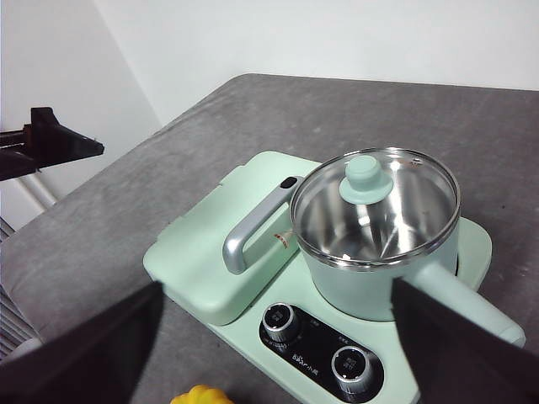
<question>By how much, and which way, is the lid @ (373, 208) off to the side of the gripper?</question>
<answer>From here, 8.8 cm right.</answer>
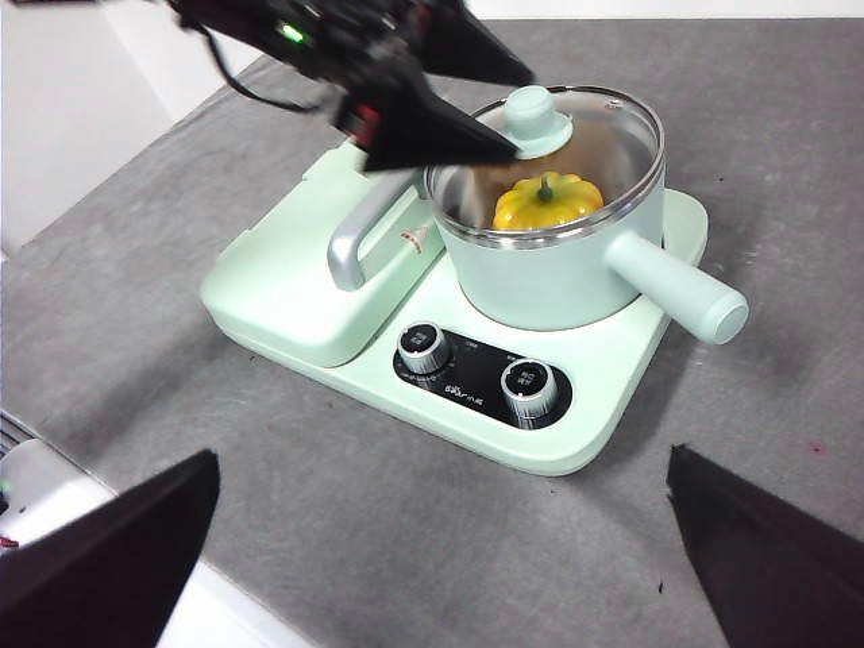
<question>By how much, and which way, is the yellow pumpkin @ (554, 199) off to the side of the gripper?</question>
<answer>From here, 7.8 cm right.</answer>
